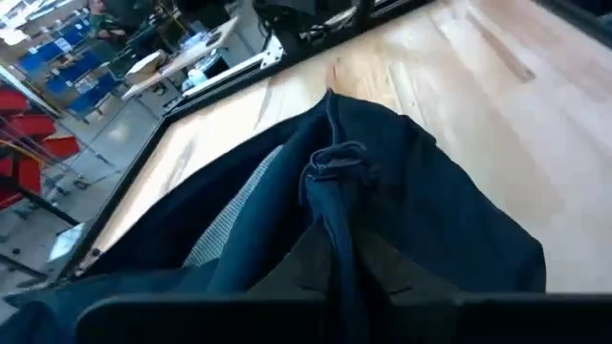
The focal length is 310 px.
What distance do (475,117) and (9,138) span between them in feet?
15.791

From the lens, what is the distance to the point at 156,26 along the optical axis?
360.2cm

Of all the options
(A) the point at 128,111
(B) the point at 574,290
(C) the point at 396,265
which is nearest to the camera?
(C) the point at 396,265

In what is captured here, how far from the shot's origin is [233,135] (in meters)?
0.556

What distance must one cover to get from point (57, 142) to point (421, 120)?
16.527 feet

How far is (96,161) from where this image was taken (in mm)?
4385

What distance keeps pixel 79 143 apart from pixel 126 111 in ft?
3.462

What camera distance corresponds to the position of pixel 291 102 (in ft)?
1.766

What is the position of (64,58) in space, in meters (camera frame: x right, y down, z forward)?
(-3.481, -1.659, 4.364)

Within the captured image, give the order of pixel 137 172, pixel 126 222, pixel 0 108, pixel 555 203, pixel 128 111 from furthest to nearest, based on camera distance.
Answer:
pixel 128 111 > pixel 0 108 > pixel 137 172 > pixel 126 222 > pixel 555 203

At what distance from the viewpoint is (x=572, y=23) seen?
34.2 centimetres

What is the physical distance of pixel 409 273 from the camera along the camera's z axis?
0.212ft

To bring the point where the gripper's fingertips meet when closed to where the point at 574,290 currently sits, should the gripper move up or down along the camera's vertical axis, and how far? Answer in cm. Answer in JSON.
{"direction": "down", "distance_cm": 5.0}

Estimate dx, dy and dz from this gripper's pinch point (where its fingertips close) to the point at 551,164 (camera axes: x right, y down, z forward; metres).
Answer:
(0.183, -0.027, 0.134)

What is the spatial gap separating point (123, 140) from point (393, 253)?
17.189 ft

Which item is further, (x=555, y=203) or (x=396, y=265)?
(x=555, y=203)

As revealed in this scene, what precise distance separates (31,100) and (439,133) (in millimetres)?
5331

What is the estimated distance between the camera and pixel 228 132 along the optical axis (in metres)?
0.577

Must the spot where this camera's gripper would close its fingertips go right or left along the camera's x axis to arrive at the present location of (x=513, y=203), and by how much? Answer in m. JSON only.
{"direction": "right", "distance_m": 0.148}

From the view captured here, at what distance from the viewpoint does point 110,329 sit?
35 millimetres

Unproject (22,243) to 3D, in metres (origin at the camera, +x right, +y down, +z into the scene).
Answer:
(-3.136, 0.748, 3.358)

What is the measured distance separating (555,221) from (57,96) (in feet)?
19.213

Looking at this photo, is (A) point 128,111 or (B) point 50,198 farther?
(A) point 128,111

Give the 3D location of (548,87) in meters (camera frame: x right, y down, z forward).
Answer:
(0.233, -0.085, 0.297)

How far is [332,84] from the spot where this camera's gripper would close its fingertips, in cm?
43.7

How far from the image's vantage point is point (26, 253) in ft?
10.218

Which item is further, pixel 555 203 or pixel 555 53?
pixel 555 53
